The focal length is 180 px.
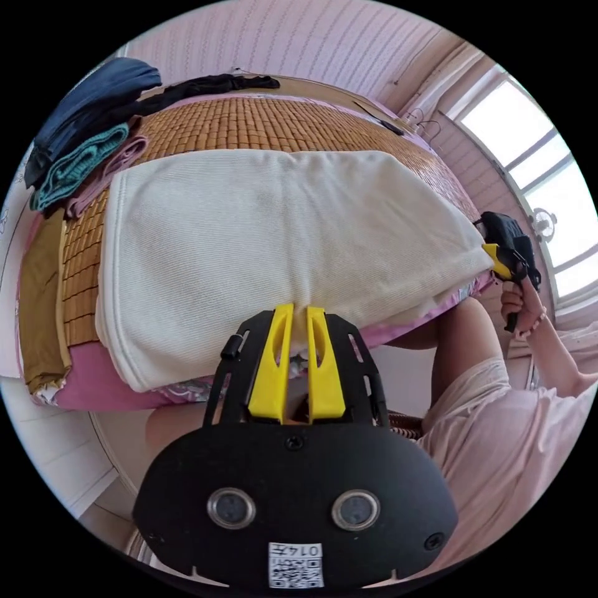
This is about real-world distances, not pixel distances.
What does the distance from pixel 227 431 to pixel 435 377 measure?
530 millimetres

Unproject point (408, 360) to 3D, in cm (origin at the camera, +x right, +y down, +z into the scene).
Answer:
(63.8, 32.9, 89.8)

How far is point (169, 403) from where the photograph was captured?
0.173 m

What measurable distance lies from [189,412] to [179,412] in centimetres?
1.4

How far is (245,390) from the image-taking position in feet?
0.218

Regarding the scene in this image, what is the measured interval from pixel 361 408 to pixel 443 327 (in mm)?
541

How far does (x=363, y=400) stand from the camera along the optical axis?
6.4cm

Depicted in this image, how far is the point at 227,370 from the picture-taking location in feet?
0.245

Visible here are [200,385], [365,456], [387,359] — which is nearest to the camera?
[365,456]

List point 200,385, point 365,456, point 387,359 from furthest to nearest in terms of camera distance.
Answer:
1. point 387,359
2. point 200,385
3. point 365,456

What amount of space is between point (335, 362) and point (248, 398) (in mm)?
43

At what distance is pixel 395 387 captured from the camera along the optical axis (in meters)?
0.834

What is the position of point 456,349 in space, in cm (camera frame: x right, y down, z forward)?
(38.4, 10.8, 32.3)

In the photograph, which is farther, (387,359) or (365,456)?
(387,359)

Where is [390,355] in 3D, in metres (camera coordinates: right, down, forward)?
(0.488, 0.270, 0.856)

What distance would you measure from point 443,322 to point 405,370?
0.589 meters

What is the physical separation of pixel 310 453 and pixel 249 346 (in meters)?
0.058

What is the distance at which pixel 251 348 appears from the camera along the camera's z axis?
0.086m

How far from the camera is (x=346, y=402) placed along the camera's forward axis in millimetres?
64

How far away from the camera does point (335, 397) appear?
0.216 ft

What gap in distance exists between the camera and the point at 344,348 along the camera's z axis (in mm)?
88

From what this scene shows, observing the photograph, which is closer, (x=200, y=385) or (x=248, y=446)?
(x=248, y=446)
